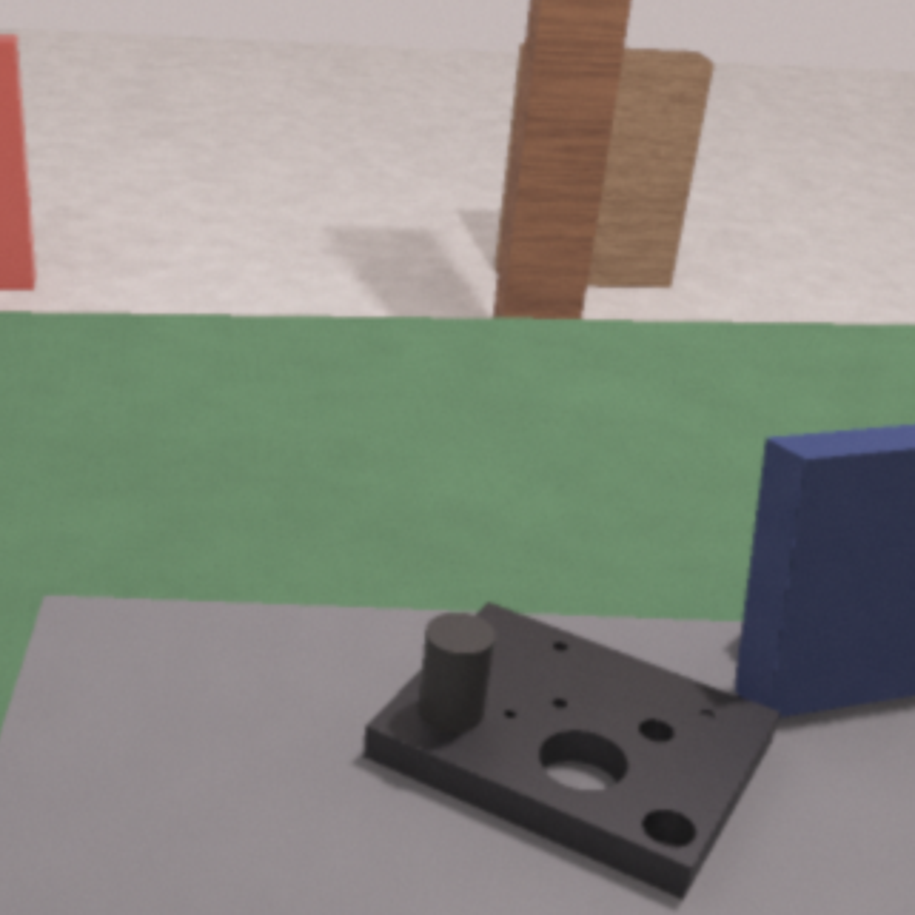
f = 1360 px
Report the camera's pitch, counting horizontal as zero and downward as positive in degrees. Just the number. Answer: 28
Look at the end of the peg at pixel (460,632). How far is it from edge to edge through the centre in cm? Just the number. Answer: 3.7
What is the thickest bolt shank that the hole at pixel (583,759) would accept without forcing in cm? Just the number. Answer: 4.8
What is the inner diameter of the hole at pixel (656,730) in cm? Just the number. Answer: 2.0
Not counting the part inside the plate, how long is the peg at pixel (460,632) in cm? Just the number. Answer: 5.3
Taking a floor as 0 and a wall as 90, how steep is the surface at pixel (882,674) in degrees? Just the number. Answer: 79
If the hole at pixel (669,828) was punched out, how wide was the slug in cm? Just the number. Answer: 2.7
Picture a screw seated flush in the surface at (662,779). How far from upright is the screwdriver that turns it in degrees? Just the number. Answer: 0
